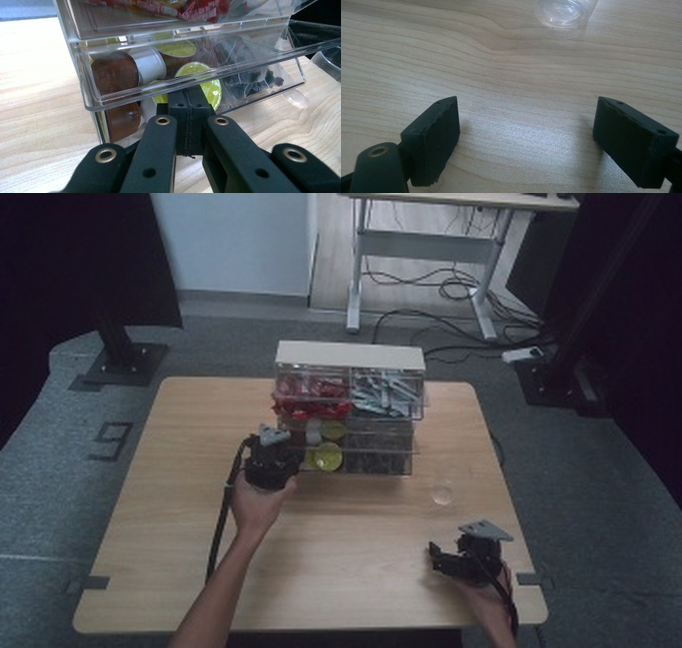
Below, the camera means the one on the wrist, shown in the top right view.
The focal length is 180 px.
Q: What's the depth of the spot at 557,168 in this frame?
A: 95 millimetres.
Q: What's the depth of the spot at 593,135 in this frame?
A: 104 millimetres.
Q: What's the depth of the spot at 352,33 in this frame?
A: 146 millimetres.
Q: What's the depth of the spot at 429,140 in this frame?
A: 63 millimetres.
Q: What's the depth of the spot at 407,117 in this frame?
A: 110 millimetres.
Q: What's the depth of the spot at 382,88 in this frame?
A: 120 millimetres.
